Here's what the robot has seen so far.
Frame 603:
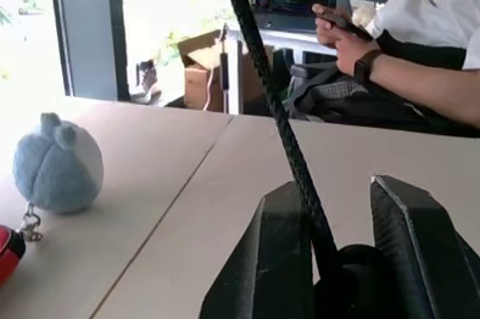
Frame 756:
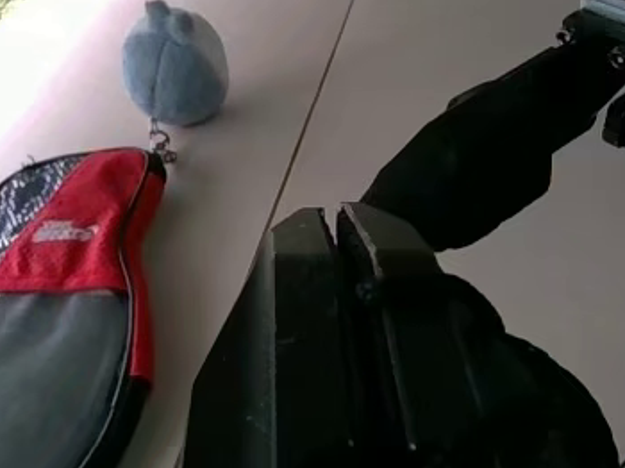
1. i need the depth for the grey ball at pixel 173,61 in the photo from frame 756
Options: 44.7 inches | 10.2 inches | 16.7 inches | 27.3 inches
16.7 inches
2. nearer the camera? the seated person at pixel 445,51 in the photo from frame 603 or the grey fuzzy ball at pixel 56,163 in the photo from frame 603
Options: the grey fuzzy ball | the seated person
the grey fuzzy ball
